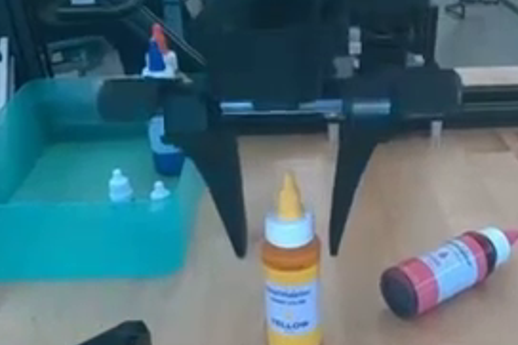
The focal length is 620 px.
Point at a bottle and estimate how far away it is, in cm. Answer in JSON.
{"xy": [292, 243], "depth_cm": 33.4}
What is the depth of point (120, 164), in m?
0.587
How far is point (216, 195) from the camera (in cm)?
33.4
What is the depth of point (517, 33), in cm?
350.7
